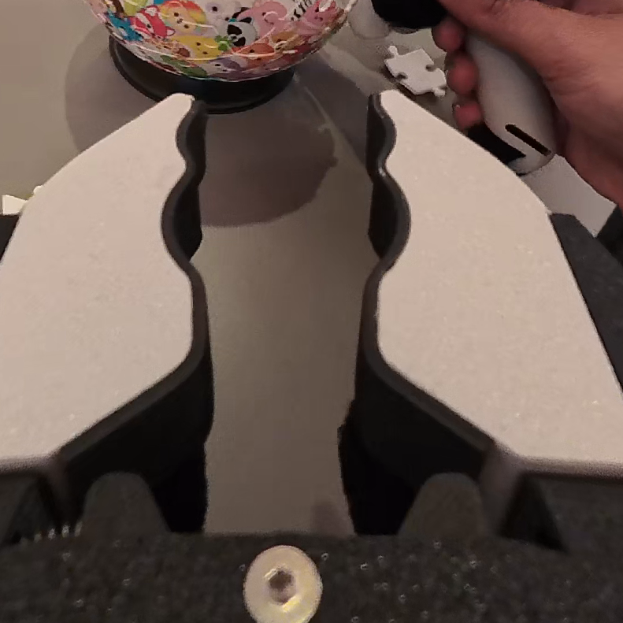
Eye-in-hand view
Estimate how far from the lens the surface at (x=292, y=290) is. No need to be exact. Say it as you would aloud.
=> twenty-five centimetres
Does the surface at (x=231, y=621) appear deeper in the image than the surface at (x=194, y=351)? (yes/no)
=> no
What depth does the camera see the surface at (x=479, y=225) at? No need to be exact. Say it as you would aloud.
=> nine centimetres
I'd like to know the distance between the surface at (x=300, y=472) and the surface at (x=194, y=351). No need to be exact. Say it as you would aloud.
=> fifteen centimetres
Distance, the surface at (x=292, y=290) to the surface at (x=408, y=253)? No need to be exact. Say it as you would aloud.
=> sixteen centimetres
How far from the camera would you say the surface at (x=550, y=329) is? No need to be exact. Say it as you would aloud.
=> eight centimetres
